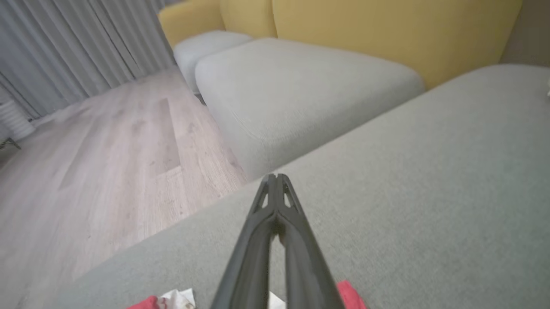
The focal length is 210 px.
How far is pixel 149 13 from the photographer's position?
256.9 cm

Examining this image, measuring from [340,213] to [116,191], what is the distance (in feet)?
3.819

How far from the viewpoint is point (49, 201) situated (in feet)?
3.569

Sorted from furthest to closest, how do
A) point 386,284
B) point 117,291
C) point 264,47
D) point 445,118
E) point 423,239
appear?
point 264,47
point 445,118
point 117,291
point 423,239
point 386,284

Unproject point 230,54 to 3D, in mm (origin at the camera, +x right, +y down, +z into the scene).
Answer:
(-229, -572, 1077)

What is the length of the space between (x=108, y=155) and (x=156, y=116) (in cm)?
47.5

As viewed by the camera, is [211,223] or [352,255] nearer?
[352,255]

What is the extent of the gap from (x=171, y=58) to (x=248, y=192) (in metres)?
3.322

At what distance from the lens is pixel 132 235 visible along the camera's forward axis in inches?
31.65

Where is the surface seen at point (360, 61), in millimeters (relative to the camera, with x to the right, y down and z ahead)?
(282, -343, 687)

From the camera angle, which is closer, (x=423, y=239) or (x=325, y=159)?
(x=423, y=239)

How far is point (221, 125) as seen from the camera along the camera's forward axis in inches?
32.71

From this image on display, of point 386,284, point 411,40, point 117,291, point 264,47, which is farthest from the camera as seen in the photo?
point 264,47

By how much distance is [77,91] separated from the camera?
2.615m

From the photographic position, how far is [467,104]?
1.209 ft

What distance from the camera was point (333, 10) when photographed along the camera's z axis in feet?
2.811

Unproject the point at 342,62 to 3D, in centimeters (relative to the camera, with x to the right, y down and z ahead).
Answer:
(22.5, -34.3, 69.5)

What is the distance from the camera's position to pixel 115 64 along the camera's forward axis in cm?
267.4

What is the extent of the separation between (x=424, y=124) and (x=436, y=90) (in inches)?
6.47

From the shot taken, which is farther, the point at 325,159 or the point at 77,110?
the point at 77,110

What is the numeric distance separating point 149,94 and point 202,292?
247.6cm

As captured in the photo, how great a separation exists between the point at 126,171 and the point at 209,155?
486 millimetres

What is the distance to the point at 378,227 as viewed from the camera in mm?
228
